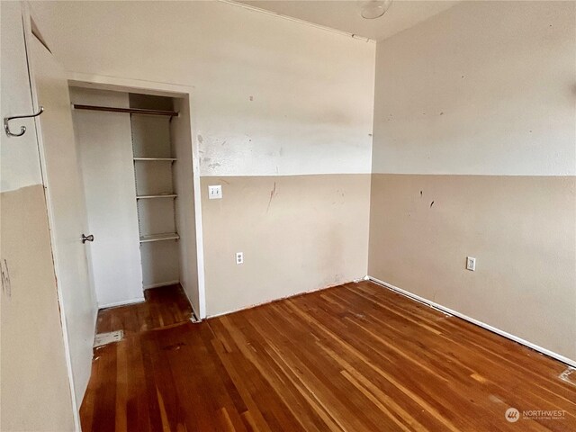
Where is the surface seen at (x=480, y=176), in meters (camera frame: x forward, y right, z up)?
(2.46, 1.61, 0.33)

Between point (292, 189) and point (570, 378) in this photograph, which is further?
point (292, 189)

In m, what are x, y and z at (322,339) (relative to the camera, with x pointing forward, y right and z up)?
(2.38, 0.28, -1.00)

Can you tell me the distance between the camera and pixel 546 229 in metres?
2.11

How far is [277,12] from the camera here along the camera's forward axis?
8.52 ft

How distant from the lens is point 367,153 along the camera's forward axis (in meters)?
3.43

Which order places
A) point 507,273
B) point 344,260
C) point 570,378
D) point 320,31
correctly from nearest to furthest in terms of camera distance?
point 570,378 < point 507,273 < point 320,31 < point 344,260

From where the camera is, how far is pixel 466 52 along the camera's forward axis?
2.46 metres

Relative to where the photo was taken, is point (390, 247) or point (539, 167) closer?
point (539, 167)

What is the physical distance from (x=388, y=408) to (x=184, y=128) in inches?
100

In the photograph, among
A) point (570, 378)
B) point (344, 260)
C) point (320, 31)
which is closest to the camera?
point (570, 378)

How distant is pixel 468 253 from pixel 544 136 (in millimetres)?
1056

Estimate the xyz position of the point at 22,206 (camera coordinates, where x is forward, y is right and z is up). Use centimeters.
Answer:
(98, -88, 3)

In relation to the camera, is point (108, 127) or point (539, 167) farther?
point (108, 127)

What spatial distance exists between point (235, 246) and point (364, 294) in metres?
1.53

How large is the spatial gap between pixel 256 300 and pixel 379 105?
8.23 ft

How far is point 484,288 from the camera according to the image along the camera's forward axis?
2498mm

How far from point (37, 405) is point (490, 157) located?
3.03 m

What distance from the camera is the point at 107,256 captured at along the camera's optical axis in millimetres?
2943

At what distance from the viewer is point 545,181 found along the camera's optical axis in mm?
2086

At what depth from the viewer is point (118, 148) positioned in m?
2.82

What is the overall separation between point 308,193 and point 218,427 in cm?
213

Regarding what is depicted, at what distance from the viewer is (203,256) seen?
2.61 m
